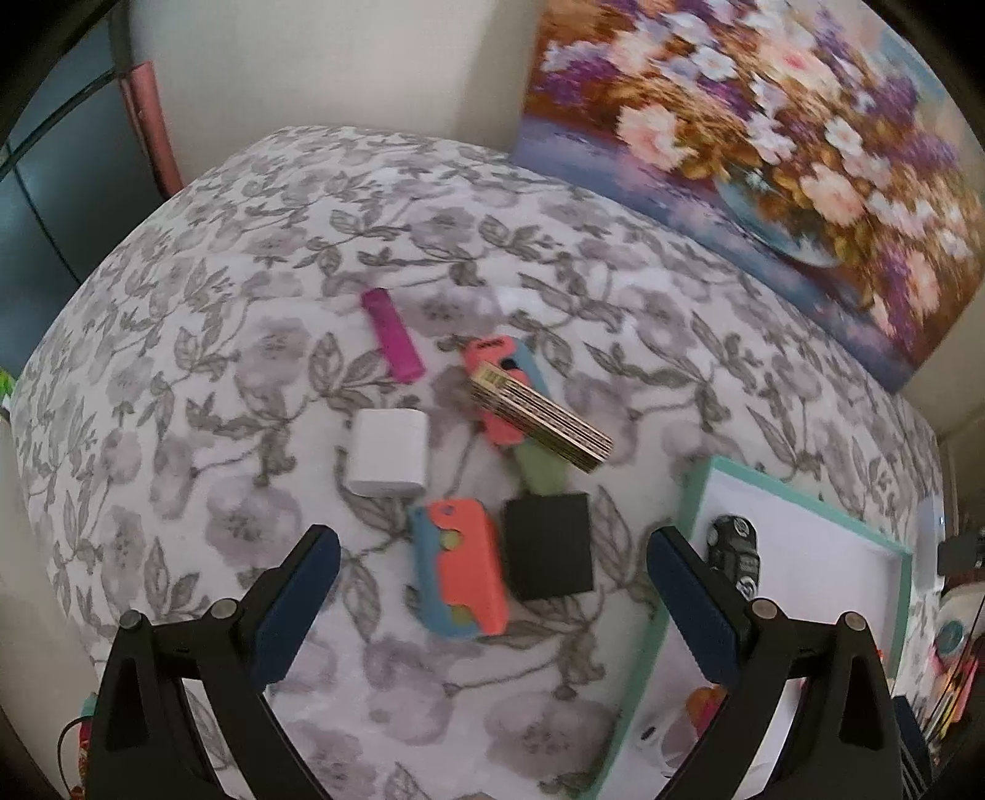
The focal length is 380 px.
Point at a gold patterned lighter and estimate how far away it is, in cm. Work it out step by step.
Pixel: (548, 423)
Edges: (471, 374), (605, 459)
Size in the image = sqrt((605 - 471)**2 + (459 - 374)**2) = 159 px
True size ~ 8.1 cm
Depth = focal length * true size / size in the image = 380 * 8.1 / 159 = 19.4 cm
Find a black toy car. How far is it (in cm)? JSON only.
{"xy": [733, 554], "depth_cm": 17.3}
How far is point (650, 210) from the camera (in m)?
0.35
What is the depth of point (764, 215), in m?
0.28
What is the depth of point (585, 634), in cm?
17.6
